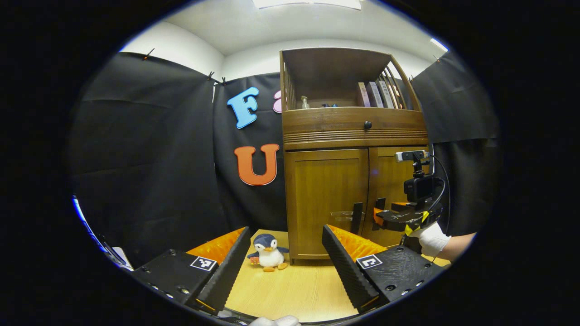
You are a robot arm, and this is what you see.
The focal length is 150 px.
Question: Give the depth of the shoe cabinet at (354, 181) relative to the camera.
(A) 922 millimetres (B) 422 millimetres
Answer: (B) 422 millimetres

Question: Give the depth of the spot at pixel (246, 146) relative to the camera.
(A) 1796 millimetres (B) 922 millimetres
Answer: (B) 922 millimetres

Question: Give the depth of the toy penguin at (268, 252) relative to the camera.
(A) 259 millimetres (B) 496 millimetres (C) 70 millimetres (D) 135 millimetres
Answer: (B) 496 millimetres

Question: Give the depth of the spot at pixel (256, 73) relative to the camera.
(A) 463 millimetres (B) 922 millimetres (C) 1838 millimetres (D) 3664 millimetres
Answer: (B) 922 millimetres

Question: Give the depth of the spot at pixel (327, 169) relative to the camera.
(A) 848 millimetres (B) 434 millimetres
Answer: (B) 434 millimetres

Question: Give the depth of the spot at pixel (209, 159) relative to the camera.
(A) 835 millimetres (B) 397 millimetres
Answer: (A) 835 millimetres

